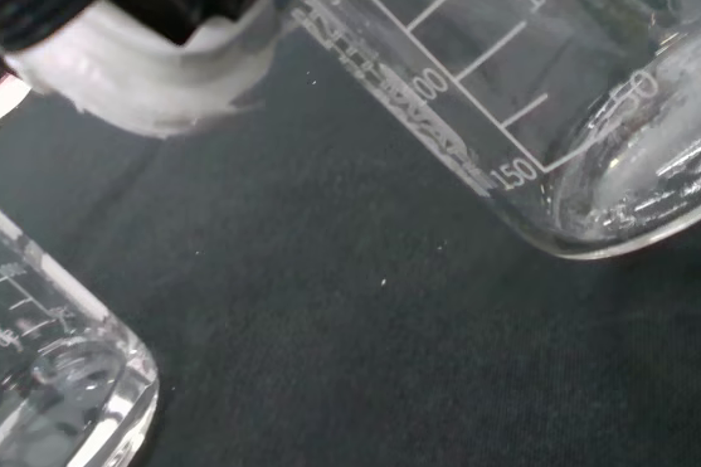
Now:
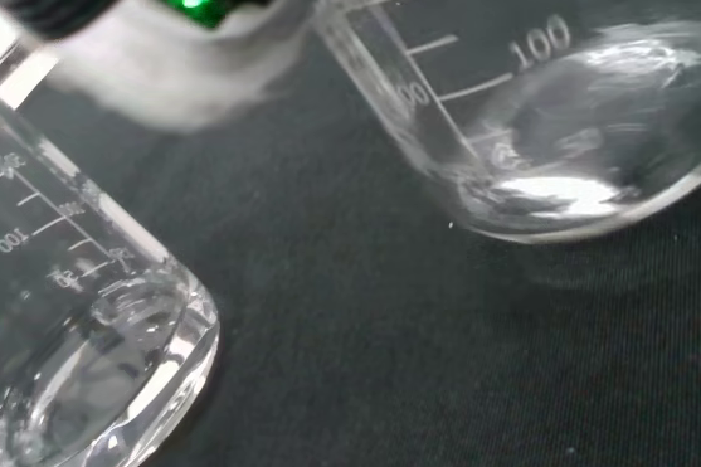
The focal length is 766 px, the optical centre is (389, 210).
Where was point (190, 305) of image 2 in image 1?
[130, 363]
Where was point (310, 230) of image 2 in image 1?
[249, 288]
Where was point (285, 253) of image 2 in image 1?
[224, 311]
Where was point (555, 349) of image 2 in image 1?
[476, 400]
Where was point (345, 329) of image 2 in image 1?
[282, 384]
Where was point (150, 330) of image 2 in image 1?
[89, 388]
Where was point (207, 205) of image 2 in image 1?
[148, 263]
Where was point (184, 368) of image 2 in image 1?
[123, 425]
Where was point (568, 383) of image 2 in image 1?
[487, 432]
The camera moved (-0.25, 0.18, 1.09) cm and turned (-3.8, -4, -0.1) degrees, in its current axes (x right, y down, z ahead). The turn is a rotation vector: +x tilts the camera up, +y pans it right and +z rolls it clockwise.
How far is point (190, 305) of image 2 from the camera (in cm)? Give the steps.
Match in image 1: (130, 363)
Lens distortion: small
With the camera's turn undone = (130, 363) rotated by (3.8, 4, 0.1) degrees = (191, 308)
Disparity in y = 308 - 305 = 3 px, too small to triangulate
Estimated depth ≈ 18.7 cm
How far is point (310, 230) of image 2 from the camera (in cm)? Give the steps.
Match in image 1: (249, 288)
Lens distortion: small
With the camera's turn undone = (249, 288) rotated by (3.8, 4, 0.1) degrees = (304, 236)
Disparity in x = 304 - 310 = -6 px, too small to triangulate
Estimated depth ≈ 20.3 cm
